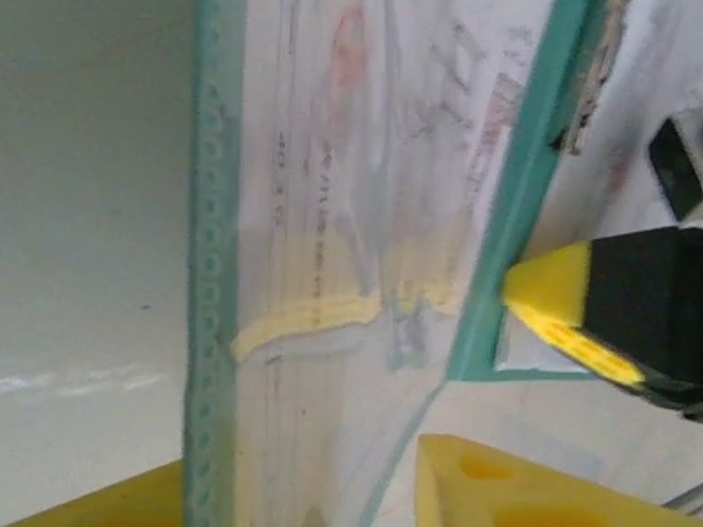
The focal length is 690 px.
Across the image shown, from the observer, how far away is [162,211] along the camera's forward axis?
0.560 ft

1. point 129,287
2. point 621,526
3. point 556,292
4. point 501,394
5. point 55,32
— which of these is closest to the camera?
point 621,526

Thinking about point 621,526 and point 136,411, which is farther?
point 136,411

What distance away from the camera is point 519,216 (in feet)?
0.927

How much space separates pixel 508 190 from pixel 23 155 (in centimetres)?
18.5

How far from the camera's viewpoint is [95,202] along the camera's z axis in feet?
0.517

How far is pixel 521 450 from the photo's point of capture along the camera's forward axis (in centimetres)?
35.8

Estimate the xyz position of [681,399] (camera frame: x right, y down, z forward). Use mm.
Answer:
(124, 51, 266)

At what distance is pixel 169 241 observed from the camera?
17.5 centimetres

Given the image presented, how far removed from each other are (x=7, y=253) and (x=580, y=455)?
1.177ft

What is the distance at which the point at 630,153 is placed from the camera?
1.106 ft

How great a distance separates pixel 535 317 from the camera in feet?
0.921

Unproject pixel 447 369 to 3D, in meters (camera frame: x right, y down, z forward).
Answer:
(0.038, 0.042, 0.284)

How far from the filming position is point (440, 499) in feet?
0.245

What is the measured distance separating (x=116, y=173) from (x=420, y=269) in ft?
0.392

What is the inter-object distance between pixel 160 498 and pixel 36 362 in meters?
0.100

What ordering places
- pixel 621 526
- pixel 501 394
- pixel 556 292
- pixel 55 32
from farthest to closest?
1. pixel 501 394
2. pixel 556 292
3. pixel 55 32
4. pixel 621 526

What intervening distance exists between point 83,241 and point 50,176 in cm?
1.8

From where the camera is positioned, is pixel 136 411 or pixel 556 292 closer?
pixel 136 411

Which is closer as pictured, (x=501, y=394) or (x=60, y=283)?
(x=60, y=283)

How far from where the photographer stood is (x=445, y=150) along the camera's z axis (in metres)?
0.234

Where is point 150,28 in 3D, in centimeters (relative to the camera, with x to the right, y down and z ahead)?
(-4.6, -5.4, 15.3)

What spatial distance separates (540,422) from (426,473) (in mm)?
300
